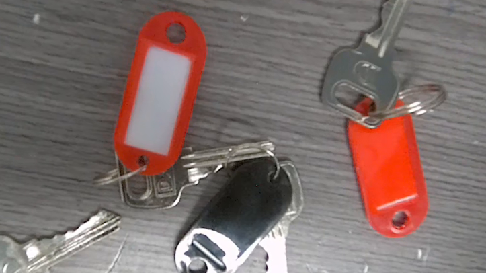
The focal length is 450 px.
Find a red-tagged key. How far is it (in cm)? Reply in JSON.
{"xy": [160, 90], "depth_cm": 14.0}
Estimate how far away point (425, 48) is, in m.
0.155
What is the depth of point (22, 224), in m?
0.148
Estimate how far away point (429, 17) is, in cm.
15.3
